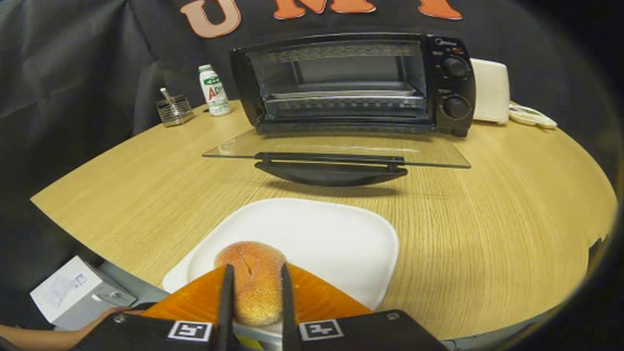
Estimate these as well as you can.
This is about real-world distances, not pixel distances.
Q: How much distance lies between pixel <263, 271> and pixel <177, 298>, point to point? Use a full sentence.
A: The distance of pixel <263, 271> from pixel <177, 298> is about 52 millimetres.
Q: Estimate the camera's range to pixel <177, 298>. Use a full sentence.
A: The distance from the camera to pixel <177, 298> is 88 millimetres.
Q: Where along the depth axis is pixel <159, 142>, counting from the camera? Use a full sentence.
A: From where the picture was taken, pixel <159, 142> is about 548 millimetres away.
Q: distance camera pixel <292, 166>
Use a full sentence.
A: Measured from the camera, pixel <292, 166> is 252 millimetres away.
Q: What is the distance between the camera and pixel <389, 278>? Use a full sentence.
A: Pixel <389, 278> appears at a camera distance of 150 millimetres.
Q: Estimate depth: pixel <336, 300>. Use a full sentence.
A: Looking through the camera, pixel <336, 300> is about 100 millimetres away.
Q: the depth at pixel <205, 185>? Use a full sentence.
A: In camera coordinates, pixel <205, 185> has a depth of 314 millimetres.
